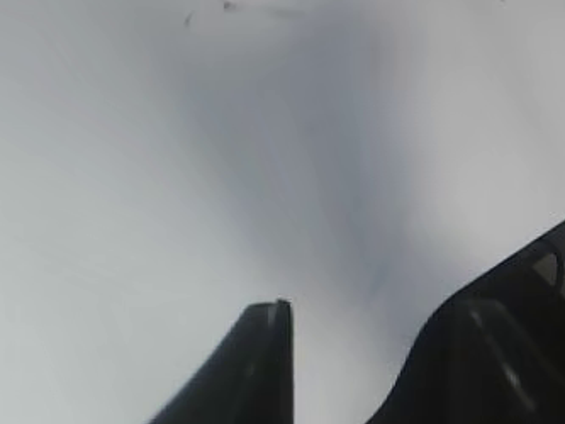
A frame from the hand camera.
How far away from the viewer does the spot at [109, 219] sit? About 0.312 m.
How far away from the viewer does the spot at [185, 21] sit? About 0.304 m.
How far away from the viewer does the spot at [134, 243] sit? About 0.315 m.
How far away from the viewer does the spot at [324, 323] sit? About 0.335 m.
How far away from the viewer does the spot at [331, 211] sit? About 0.328 m.
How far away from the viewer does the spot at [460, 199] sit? About 0.341 m.
